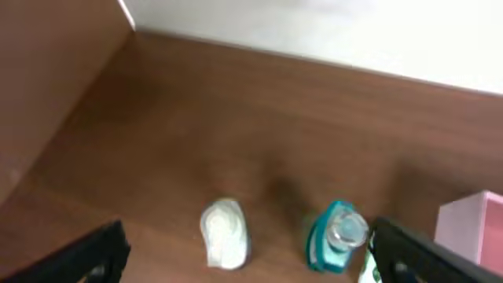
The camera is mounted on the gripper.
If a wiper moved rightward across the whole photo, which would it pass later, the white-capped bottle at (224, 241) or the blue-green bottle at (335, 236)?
the blue-green bottle
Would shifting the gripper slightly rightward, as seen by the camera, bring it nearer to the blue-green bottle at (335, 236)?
yes
